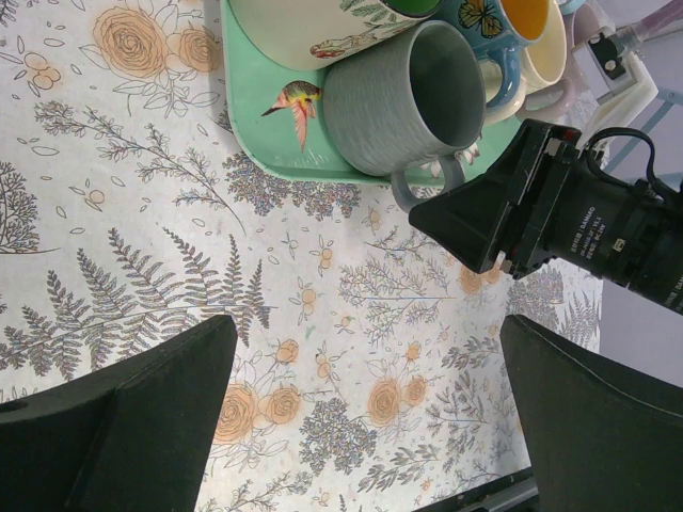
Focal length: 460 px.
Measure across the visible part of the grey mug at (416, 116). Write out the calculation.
Physical size: about 12.1 cm
Edges: (341, 152), (482, 86)
Size in the image = sqrt((482 - 341)^2 + (152 - 86)^2) = 156 px
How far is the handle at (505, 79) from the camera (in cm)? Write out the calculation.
Physical size: about 4.4 cm
Edges: (505, 48), (505, 104)
Size in the image = 104 - 48 = 56 px
Distance from the camera = focal length * physical size / size in the image = 460 * 4.4 / 56 = 36.1 cm
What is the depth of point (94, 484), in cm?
7.4
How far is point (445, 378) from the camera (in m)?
0.469
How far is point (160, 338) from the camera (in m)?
0.277
